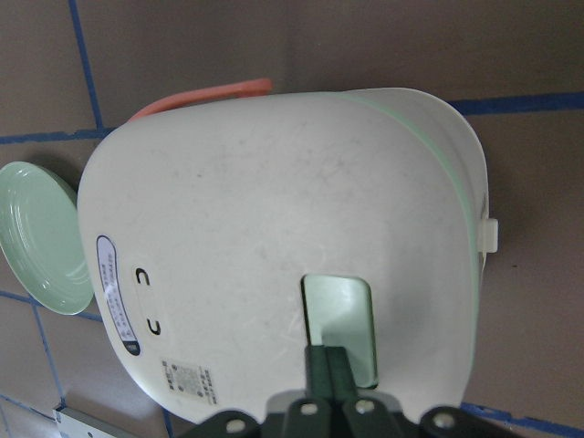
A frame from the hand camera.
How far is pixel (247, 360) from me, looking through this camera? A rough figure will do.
Looks like 17 centimetres.
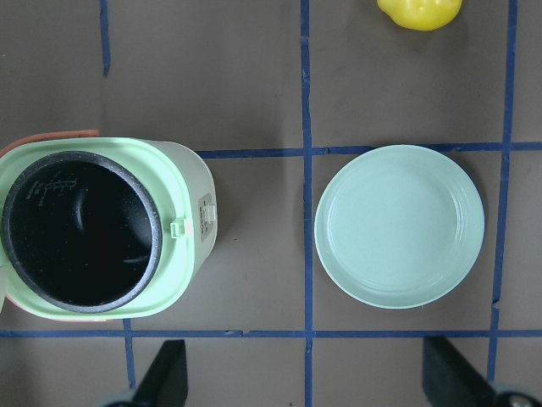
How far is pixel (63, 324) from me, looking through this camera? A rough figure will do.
Looks like 54 centimetres.
